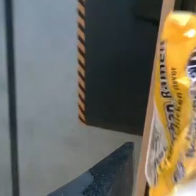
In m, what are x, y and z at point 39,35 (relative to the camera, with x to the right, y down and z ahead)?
(-0.303, -0.332, 1.350)

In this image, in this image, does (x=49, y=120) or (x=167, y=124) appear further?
(x=49, y=120)

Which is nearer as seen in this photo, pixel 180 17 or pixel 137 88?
pixel 180 17

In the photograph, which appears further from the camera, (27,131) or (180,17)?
(27,131)

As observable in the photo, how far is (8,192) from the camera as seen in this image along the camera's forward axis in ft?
5.57

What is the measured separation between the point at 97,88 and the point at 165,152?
3.519 feet

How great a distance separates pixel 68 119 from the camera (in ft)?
4.40

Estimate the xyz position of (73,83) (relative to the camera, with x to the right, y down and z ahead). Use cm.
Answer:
(-11.9, -7.7, 128.3)

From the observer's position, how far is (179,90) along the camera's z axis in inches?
5.30

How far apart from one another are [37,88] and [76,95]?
0.26 meters

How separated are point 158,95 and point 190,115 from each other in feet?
0.08

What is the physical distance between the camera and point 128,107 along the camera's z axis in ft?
3.71

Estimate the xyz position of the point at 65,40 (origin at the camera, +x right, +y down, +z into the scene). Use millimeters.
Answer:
(-159, -295, 1271)

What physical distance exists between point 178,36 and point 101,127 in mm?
1117

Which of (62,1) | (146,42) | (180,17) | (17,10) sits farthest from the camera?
(17,10)

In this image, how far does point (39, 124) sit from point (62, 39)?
51.9 centimetres

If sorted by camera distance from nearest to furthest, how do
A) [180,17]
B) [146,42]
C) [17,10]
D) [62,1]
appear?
1. [180,17]
2. [146,42]
3. [62,1]
4. [17,10]

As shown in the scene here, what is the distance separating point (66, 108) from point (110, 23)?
0.52 metres

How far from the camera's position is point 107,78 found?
1.17 meters

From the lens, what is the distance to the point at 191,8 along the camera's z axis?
21.2 centimetres

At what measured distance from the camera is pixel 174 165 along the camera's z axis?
0.14 m

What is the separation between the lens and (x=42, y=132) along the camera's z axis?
1.45 m

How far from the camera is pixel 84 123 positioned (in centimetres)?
127.4
